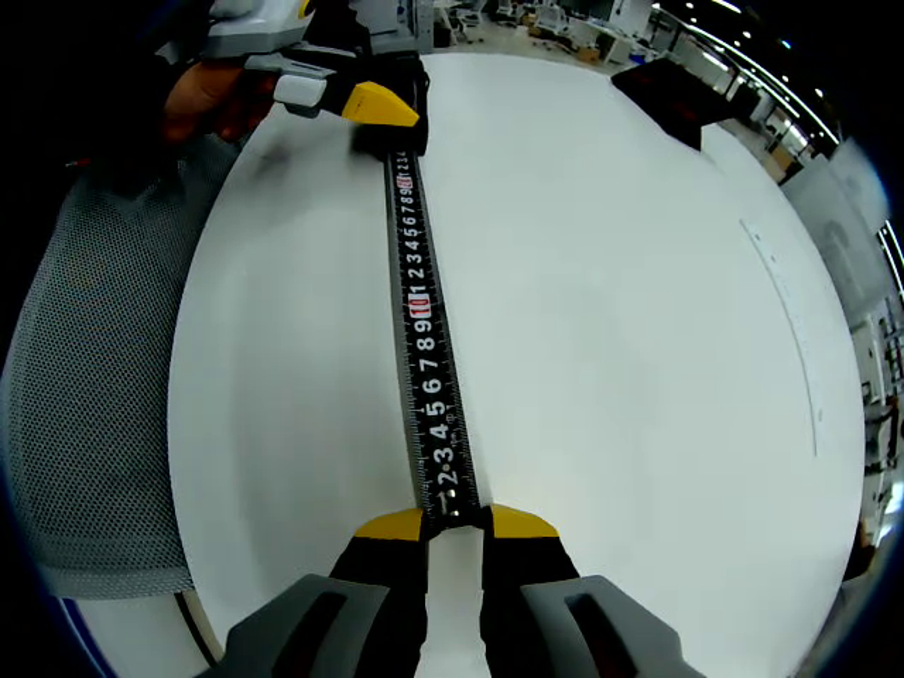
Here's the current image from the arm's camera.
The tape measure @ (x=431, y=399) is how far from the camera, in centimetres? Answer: 11.9
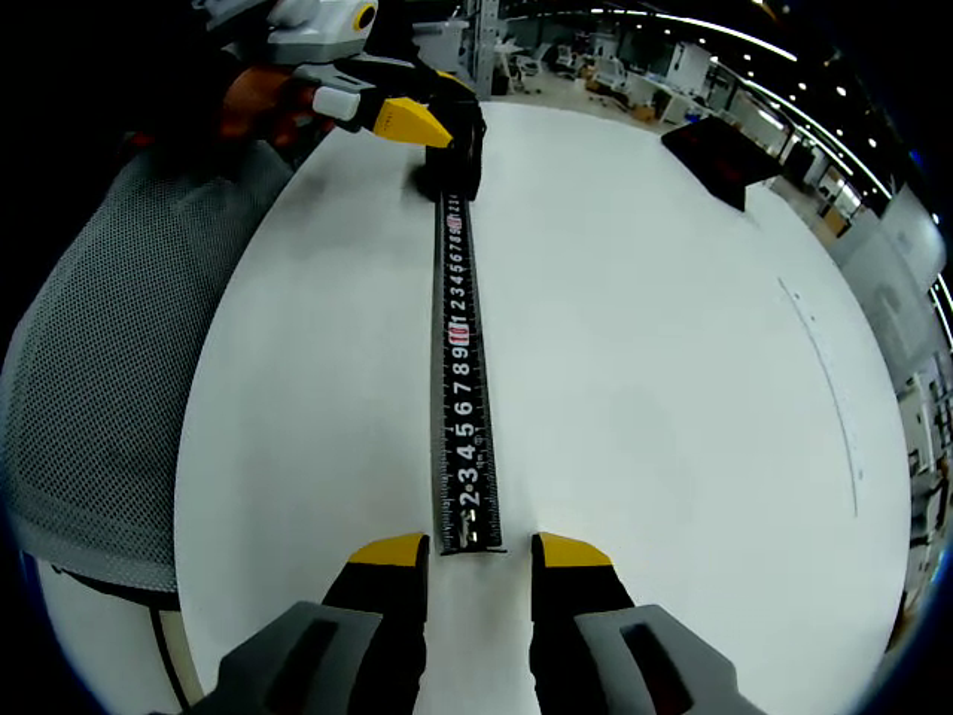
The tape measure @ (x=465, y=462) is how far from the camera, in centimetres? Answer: 13.0
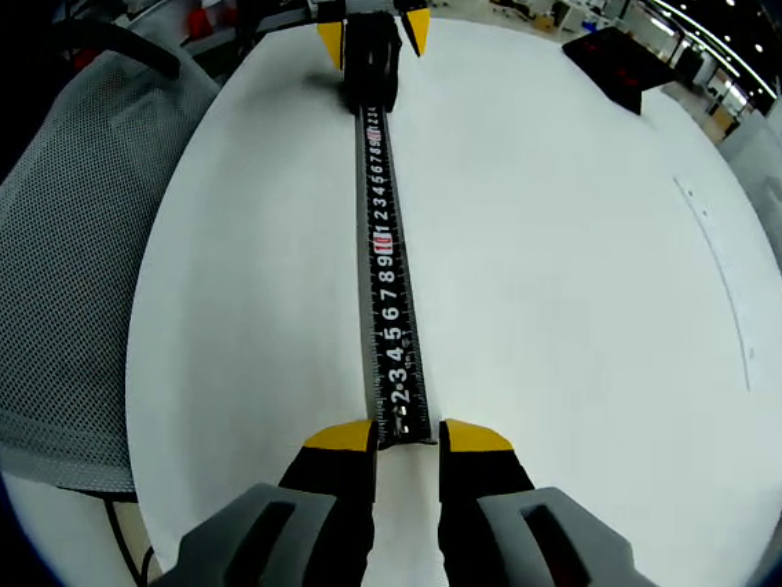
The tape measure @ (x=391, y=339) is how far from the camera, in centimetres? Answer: 13.9
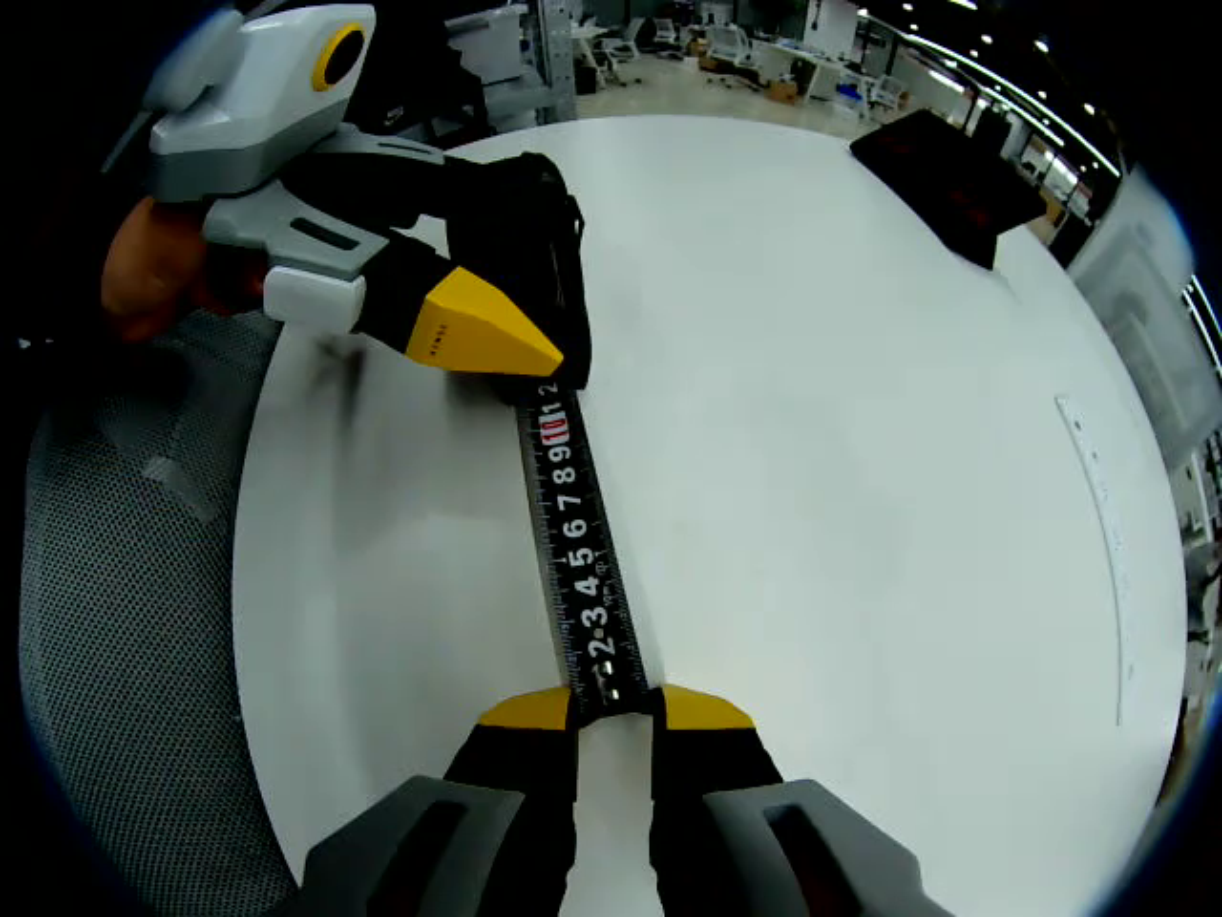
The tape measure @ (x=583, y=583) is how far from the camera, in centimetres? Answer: 11.6
